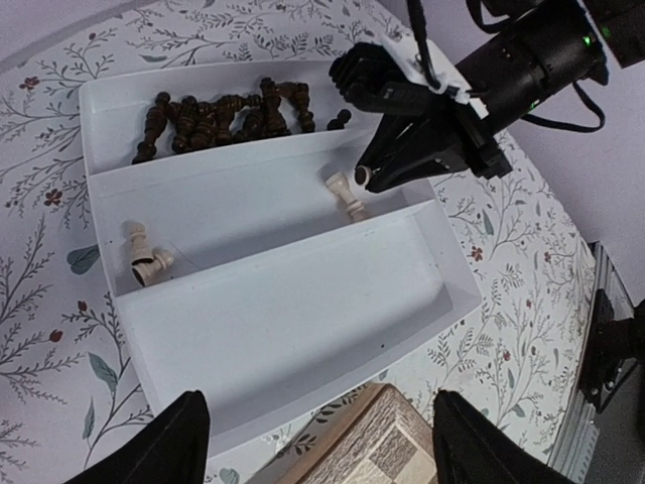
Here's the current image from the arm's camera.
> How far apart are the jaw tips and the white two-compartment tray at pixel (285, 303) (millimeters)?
149 mm
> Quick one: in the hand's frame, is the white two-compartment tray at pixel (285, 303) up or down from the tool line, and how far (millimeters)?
58 mm down
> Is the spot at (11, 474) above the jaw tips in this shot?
no
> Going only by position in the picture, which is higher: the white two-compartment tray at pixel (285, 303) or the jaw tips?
the white two-compartment tray at pixel (285, 303)
